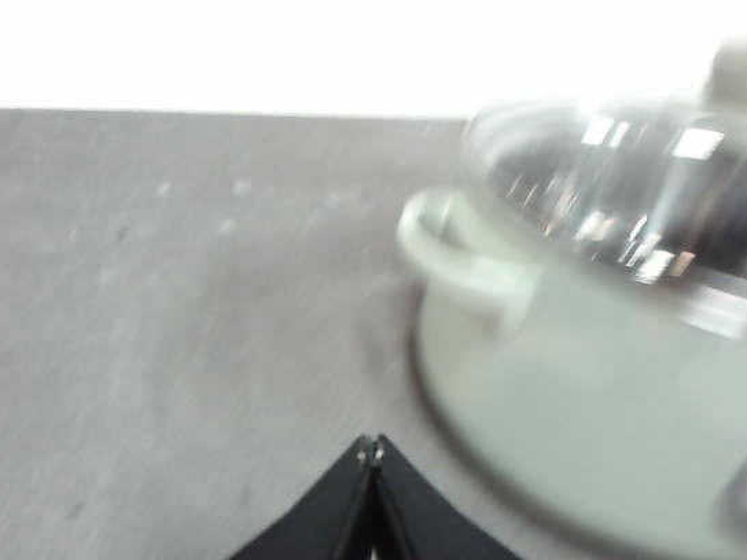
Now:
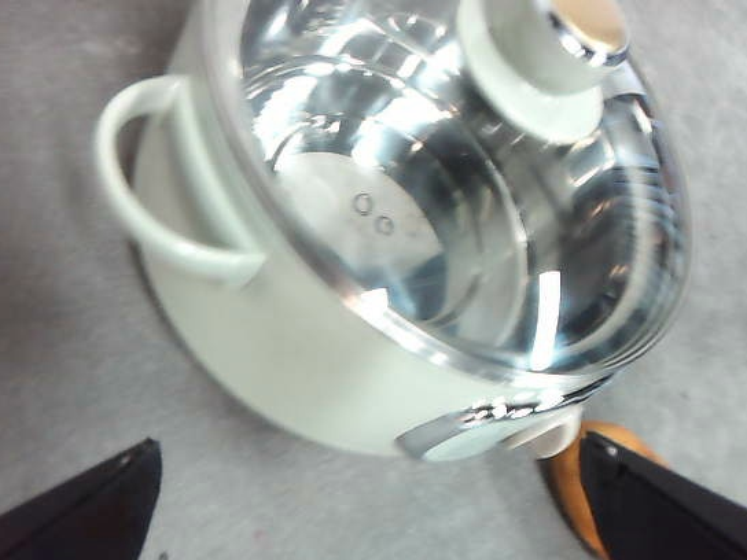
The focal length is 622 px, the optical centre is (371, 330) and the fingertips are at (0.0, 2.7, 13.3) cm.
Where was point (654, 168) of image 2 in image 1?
out of view
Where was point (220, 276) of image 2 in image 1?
[495, 304]
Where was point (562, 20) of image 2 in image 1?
out of view
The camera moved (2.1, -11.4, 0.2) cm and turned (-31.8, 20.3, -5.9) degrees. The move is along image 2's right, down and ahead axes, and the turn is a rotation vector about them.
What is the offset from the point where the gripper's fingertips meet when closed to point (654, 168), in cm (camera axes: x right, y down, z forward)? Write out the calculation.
Same point in image 1: out of view, so can't triangulate
Depth by eye ~ 31.7 cm
Right of the camera = (x - centre x) * depth / focal length = (654 - 371) * 31.7 / 622 = 14.4 cm
Down from the camera = (y - centre y) * depth / focal length = (168 - 330) * 31.7 / 622 = -8.3 cm
From the fingertips = (right, down, depth) - fingertips = (14.4, -8.3, 31.7) - (0.0, 2.7, 13.3) = (14.4, -11.0, 18.4) cm
Between the fingers? no
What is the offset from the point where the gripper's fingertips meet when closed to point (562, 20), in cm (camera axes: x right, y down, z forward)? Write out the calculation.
Same point in image 1: out of view, so can't triangulate
Depth by eye ~ 20.5 cm
Right of the camera ~ 6.2 cm
Down from the camera ~ -10.1 cm
From the fingertips = (right, down, depth) - fingertips = (6.2, -10.1, 20.5) - (0.0, 2.7, 13.3) = (6.2, -12.8, 7.2) cm
Between the fingers? no
